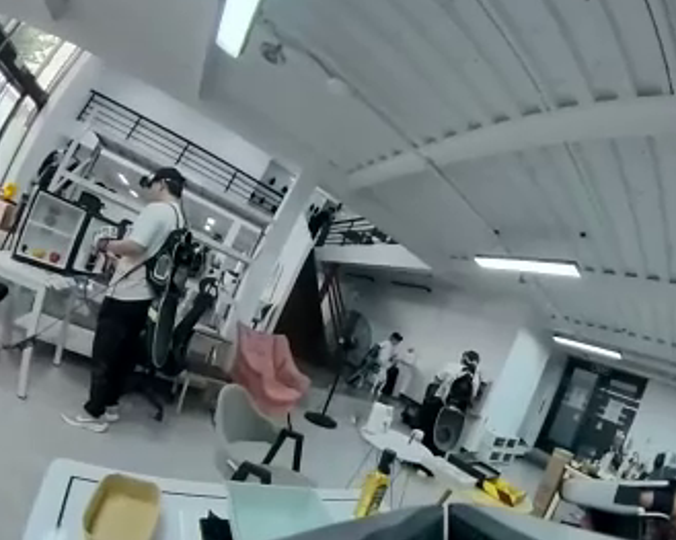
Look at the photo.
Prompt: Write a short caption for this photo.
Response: People wearing backpacks at work in a workshop

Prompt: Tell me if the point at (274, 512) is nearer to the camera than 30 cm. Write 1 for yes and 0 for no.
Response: 0

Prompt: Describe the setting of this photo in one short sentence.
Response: It's a bright indoor workshop or lab with white walls and a ribbed ceiling.

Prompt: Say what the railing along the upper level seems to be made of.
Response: Black-painted metal

